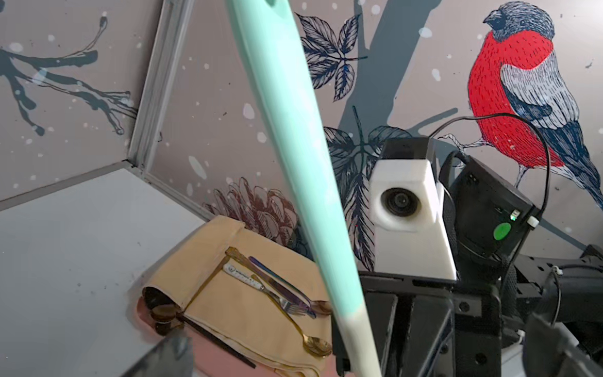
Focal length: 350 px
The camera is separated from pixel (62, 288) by 609 mm.
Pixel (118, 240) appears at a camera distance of 711 mm.
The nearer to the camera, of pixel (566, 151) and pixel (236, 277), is pixel (566, 151).
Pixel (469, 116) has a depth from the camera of 611 mm.
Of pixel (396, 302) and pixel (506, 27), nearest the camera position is pixel (396, 302).
